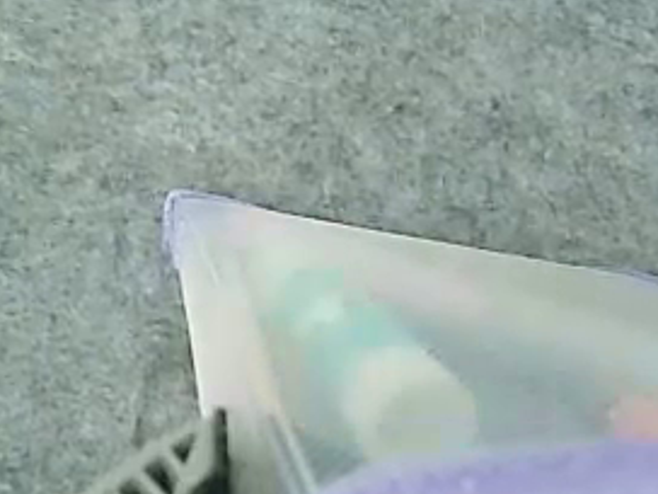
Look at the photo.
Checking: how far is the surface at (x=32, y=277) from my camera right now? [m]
0.28 m
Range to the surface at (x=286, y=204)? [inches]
12 in
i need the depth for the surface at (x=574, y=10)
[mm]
351 mm
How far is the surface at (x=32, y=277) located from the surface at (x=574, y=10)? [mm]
189 mm
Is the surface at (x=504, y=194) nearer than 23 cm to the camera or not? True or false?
false
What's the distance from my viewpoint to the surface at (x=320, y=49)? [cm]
32 cm
